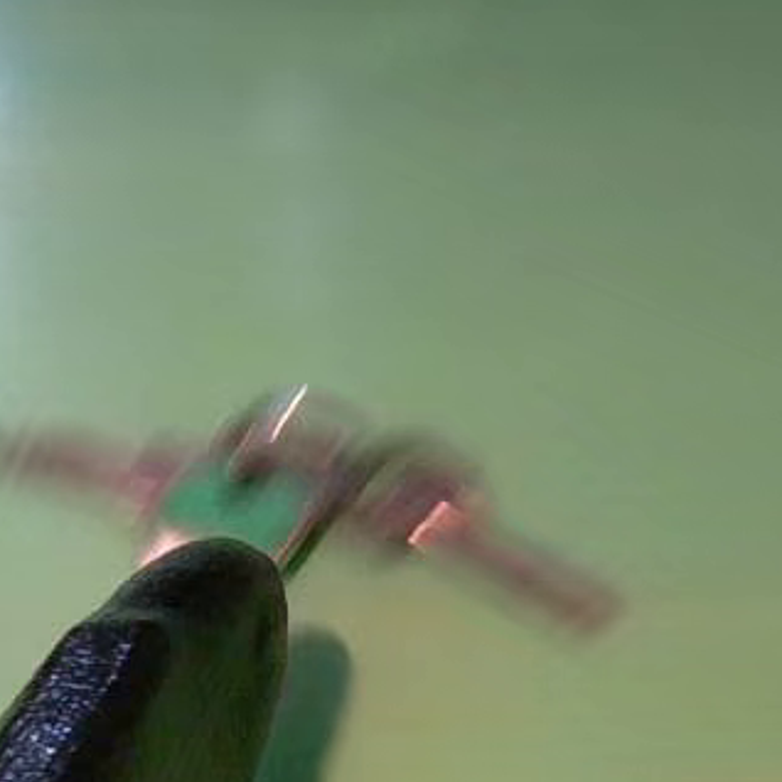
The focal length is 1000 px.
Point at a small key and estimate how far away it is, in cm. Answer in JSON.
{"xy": [421, 502], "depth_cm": 15.3}
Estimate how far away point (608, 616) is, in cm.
13.9
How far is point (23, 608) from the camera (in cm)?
13.4
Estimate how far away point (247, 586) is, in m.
0.10
